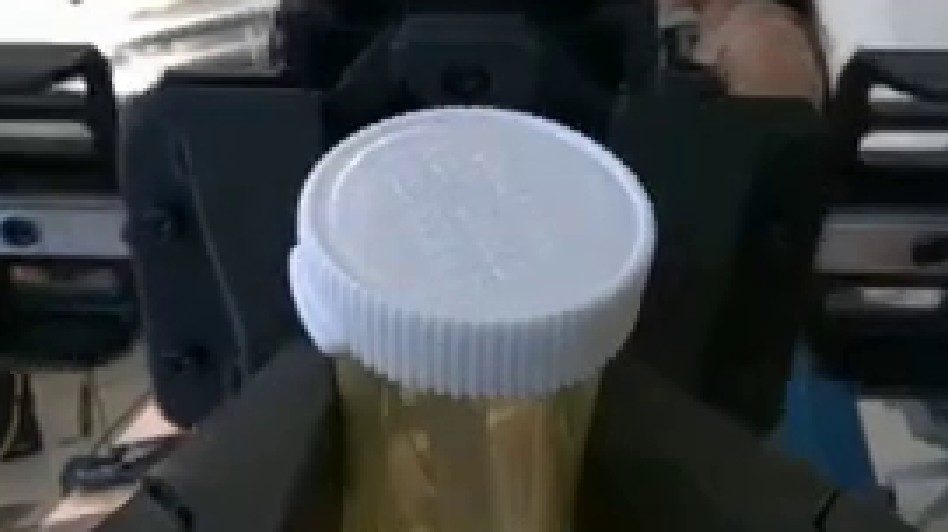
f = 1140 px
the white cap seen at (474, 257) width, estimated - 2.7 cm.
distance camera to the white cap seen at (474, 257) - 8.8 cm.
